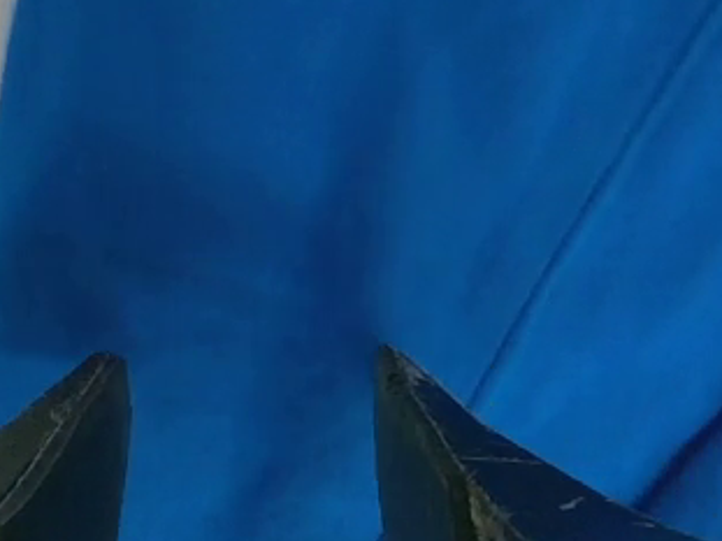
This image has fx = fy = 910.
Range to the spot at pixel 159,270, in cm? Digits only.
15.0
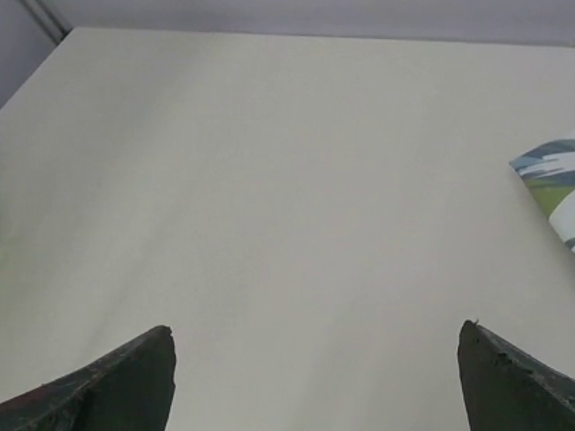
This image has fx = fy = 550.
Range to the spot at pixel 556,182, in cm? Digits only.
37.6
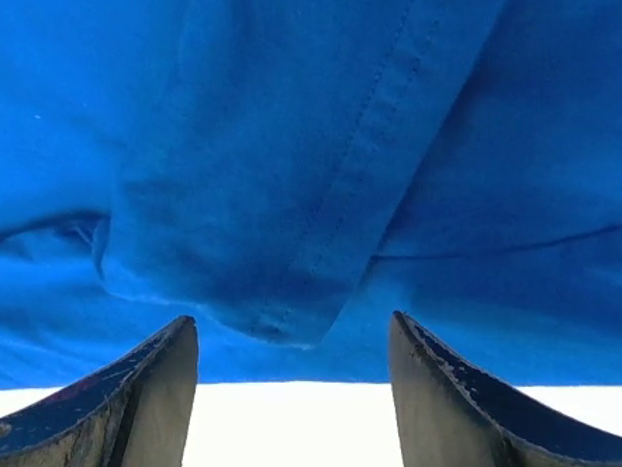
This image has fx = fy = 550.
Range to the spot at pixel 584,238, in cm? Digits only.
13.6
